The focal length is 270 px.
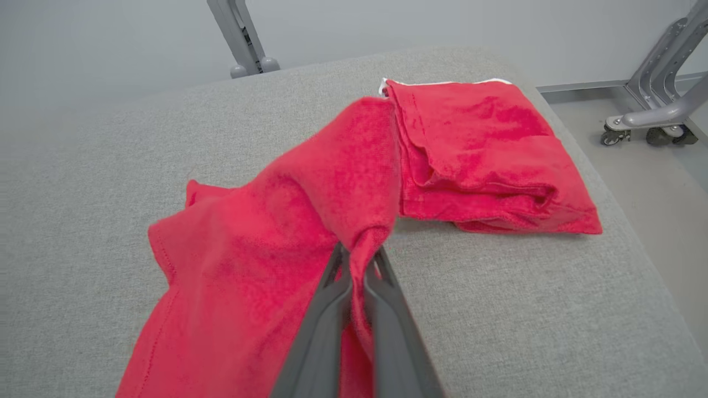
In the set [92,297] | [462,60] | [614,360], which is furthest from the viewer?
[462,60]

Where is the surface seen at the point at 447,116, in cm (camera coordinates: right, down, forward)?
(7.8, -6.7, 22.3)

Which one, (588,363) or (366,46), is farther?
(366,46)

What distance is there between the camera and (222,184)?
0.26 metres

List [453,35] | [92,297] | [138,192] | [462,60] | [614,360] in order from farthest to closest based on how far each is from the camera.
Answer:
[453,35], [462,60], [138,192], [92,297], [614,360]

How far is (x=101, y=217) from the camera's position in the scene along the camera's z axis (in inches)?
9.94

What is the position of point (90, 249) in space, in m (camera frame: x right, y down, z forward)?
(-0.232, 0.045, 0.234)

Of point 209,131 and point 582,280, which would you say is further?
point 209,131

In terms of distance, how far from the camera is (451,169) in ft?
0.59

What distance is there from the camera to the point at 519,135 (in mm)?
231

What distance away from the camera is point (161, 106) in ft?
1.16

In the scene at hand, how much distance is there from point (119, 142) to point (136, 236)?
155mm

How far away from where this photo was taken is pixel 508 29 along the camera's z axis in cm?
57.5

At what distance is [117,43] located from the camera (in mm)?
538

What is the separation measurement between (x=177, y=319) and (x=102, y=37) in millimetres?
671

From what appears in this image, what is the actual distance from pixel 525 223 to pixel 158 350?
0.25 meters

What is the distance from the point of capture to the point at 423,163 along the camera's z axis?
0.19 m

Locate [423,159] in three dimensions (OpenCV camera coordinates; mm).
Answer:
(50, -27, 192)

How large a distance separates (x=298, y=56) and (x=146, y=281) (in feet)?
1.84

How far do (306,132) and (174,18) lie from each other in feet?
1.55

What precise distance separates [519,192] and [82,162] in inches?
17.54

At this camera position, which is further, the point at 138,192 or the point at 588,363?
the point at 138,192

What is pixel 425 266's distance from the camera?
7.88 inches
